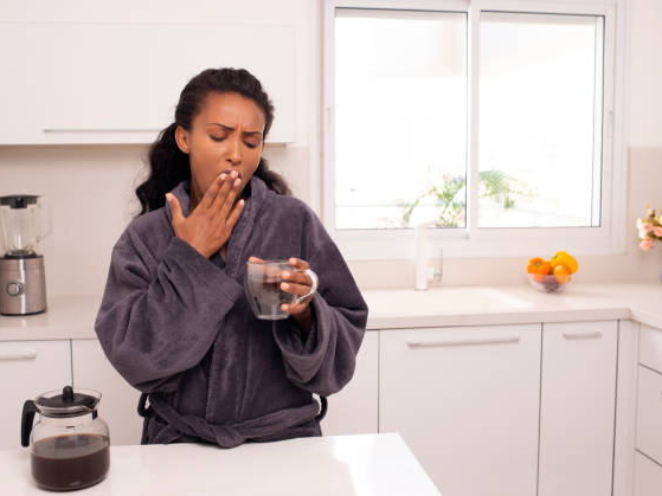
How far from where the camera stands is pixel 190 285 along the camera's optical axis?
118 cm

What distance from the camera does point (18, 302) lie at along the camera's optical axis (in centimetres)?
226

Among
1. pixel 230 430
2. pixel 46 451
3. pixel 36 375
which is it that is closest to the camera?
pixel 46 451

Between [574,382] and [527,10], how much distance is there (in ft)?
5.21

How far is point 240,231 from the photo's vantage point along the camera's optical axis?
1322 millimetres

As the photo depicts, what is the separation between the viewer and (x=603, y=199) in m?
3.01

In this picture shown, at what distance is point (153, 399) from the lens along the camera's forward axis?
1304 mm

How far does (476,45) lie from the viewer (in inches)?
113

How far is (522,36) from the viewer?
2.96 meters

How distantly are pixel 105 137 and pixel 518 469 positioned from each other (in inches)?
73.1

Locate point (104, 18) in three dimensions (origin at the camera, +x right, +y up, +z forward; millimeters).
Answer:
(-849, 862, 2505)

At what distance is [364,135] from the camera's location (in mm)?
2887

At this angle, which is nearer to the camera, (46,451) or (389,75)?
(46,451)

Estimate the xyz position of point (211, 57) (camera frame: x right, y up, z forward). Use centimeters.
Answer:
(-42, 67, 234)

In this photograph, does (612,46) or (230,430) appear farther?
(612,46)

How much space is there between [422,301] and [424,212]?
1.66ft

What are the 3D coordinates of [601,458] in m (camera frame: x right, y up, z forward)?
(0.97, -0.76, 2.42)

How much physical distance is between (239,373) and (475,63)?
6.76 feet

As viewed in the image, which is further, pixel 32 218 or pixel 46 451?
pixel 32 218

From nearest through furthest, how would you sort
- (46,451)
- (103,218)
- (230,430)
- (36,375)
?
(46,451), (230,430), (36,375), (103,218)

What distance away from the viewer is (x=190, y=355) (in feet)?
3.86

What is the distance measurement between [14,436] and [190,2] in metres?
1.66

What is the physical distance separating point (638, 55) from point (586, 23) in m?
0.26
